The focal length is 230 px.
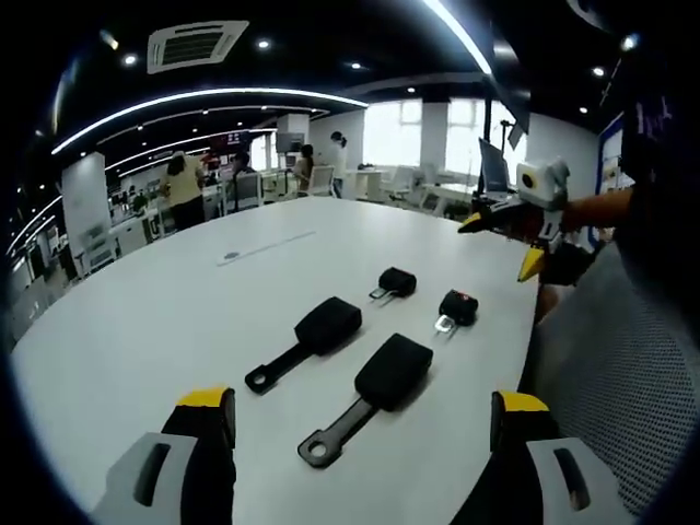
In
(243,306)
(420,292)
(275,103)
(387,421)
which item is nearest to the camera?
(387,421)

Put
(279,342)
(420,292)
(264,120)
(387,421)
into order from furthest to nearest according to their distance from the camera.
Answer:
(264,120), (420,292), (279,342), (387,421)

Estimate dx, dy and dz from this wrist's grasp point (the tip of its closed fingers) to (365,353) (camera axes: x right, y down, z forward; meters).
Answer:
(0.002, 0.029, 0.148)

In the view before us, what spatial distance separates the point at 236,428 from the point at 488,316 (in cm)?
36.4

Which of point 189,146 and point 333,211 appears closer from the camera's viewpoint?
point 333,211

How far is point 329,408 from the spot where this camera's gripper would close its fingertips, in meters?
0.112

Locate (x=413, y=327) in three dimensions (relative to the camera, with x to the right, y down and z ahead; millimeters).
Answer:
(72, 65, 304)

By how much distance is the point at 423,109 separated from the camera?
3.621 meters

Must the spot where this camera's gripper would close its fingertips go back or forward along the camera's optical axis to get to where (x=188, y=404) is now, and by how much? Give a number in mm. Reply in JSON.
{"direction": "back", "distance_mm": 51}

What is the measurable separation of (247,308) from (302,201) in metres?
0.842

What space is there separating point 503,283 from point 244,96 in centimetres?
565.9

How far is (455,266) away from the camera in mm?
470

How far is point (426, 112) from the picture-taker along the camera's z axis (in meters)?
3.608

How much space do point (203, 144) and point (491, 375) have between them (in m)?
7.176

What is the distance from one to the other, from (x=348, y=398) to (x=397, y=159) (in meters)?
4.974

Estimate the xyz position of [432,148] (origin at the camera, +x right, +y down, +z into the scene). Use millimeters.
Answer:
(1380, -2529, 3805)

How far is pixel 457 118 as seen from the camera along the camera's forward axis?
129.49 inches

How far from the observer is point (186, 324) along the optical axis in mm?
286

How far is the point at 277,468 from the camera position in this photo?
13.8cm

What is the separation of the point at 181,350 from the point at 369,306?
0.947 ft

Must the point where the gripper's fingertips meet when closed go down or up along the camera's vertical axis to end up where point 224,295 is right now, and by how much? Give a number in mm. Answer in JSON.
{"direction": "up", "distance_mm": 29}

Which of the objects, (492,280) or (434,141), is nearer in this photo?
(492,280)

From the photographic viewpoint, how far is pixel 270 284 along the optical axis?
0.395 meters

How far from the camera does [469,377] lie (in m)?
0.226

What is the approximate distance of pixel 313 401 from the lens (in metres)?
0.204

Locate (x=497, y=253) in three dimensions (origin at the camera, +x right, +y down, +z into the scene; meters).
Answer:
(0.366, -0.070, 0.545)
